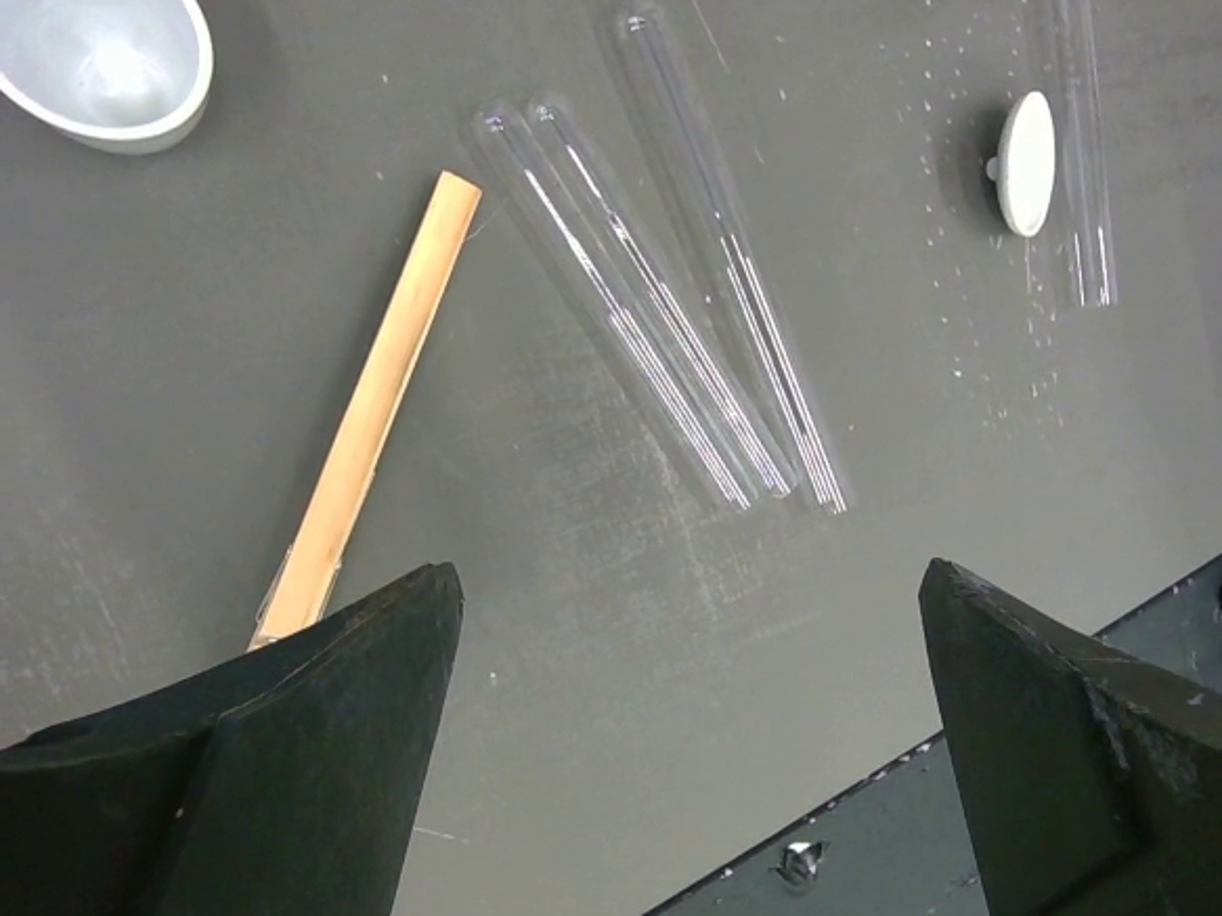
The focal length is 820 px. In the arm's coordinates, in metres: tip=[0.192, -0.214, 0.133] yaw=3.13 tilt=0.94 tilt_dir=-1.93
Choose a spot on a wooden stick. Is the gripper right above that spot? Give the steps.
Wooden stick: pixel (304, 581)
Where the gripper would land: (531, 537)
Gap right in the image ≈ -0.065 m
Gap up in the image ≈ -0.008 m
Image right, in the arm's axes = (cos(yaw), sin(yaw)) = (cos(3.13), sin(3.13)) = (-1.000, 0.012)
Image up, in the arm's axes = (-sin(yaw), cos(yaw)) = (-0.012, -1.000)
Move = gap right · image right + gap up · image up = -0.065 · (-1.000, 0.012) + (-0.008) · (-0.012, -1.000) = (0.065, 0.007) m
Target = tip + move = (0.192, -0.214) + (0.065, 0.007) = (0.257, -0.207) m
Length of the move = √(0.065² + 0.007²) = 0.065 m
Lined up (within 0.02 m)? 0.065 ≥ 0.02, so no
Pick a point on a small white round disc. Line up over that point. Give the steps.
Small white round disc: pixel (1028, 158)
Where the gripper would land: (531, 537)
Gap right in the image ≈ 0.189 m
Gap up in the image ≈ 0.140 m
Image right, in the arm's axes = (cos(yaw), sin(yaw)) = (cos(3.13), sin(3.13)) = (-1.000, 0.012)
Image up, in the arm's axes = (-sin(yaw), cos(yaw)) = (-0.012, -1.000)
Move = gap right · image right + gap up · image up = 0.189 · (-1.000, 0.012) + 0.140 · (-0.012, -1.000) = (-0.191, -0.138) m
Target = tip + move = (0.192, -0.214) + (-0.191, -0.138) = (0.001, -0.352) m
Length of the move = √((-0.191)² + (-0.138)²) = 0.236 m
Lined up to begin with (within 0.02 m)? 0.236 ≥ 0.02, so no
